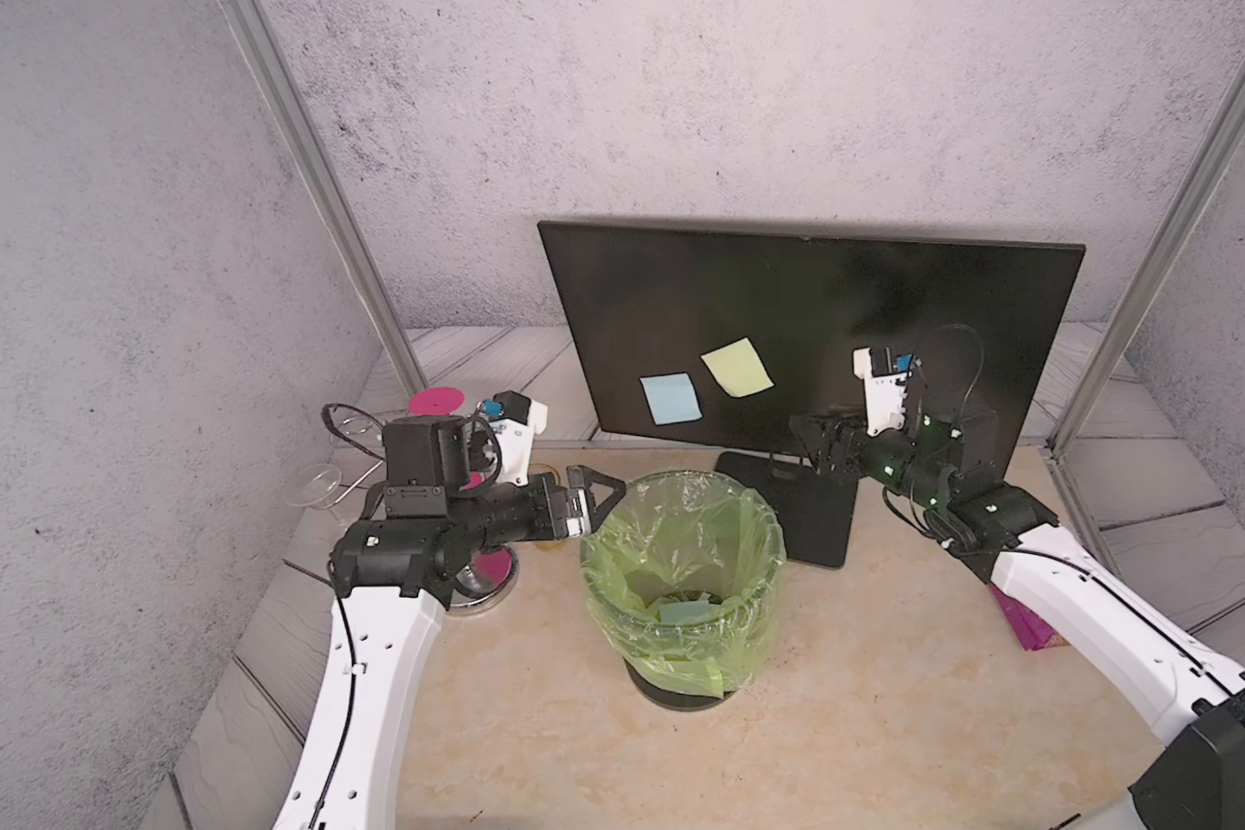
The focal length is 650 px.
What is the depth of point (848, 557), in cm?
106.7
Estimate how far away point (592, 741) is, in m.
0.878
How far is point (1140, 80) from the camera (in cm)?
81.2
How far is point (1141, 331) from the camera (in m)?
1.040
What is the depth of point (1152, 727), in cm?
46.4
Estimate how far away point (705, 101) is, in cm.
83.1
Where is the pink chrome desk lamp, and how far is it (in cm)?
(495, 571), 105.5 cm
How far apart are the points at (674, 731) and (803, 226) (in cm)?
74.2
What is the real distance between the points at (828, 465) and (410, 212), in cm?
71.4
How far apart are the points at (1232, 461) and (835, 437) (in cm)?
59.5
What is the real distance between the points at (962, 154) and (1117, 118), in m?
0.194
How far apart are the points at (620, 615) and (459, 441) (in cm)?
25.5
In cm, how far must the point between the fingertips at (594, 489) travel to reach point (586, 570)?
9.7
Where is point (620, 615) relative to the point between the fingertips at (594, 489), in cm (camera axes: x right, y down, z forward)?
3.1, 13.5, -1.5
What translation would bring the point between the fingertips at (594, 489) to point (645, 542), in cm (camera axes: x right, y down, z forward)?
4.3, 6.7, 12.4
